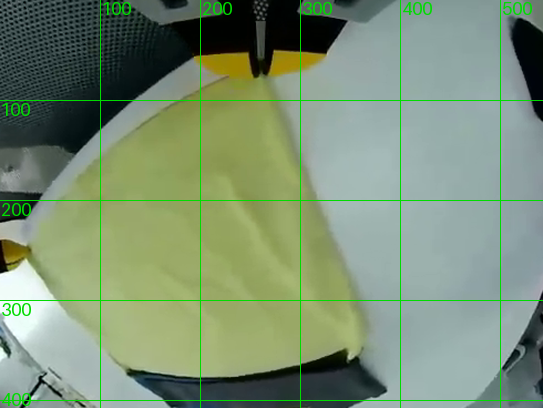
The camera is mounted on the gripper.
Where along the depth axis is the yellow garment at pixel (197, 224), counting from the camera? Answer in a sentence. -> The depth is 151 mm.
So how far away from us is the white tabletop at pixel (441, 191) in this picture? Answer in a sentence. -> I'd say 133 mm.
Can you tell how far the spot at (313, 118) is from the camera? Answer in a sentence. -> It's roughly 125 mm from the lens.
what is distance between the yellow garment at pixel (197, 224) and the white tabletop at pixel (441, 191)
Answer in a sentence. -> It's about 170 mm.
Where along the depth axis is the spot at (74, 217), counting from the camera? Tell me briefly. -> Depth: 163 mm.
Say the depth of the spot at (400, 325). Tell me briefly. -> Looks like 175 mm.
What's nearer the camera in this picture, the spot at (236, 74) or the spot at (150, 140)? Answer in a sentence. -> It looks like the spot at (236, 74) is nearer.
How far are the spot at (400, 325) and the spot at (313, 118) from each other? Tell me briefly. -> approx 197 mm
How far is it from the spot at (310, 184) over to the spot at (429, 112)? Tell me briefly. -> Around 93 mm, point to point.
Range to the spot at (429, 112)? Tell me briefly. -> 117 mm.
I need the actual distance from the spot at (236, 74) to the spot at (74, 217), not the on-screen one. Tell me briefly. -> About 196 mm, straight-line.
